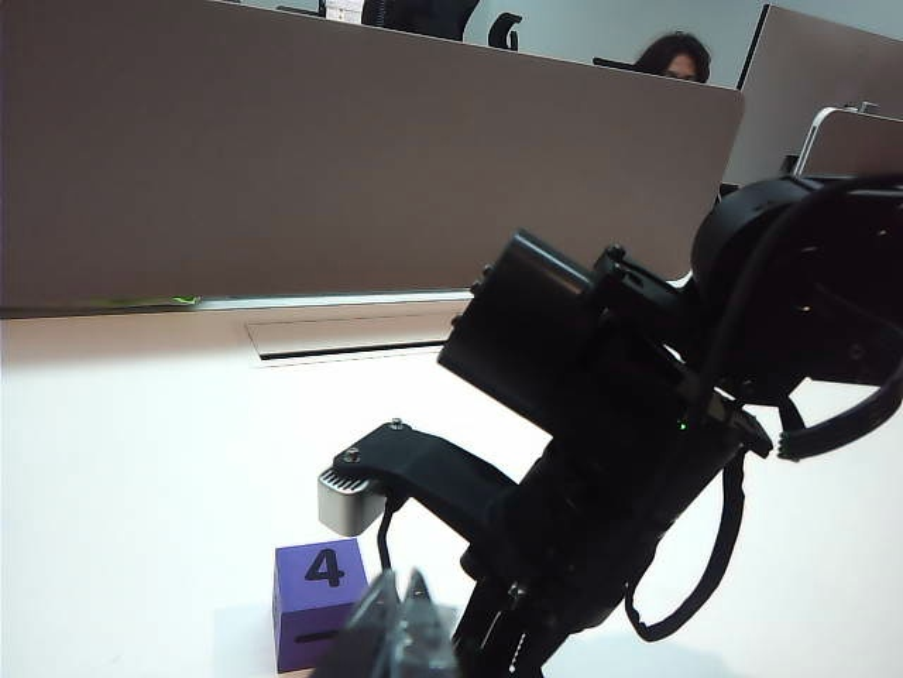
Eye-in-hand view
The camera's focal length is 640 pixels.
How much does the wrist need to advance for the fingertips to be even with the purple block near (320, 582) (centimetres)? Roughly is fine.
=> 20 cm.
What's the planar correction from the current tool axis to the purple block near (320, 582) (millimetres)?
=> 76 mm left; 228 mm down.
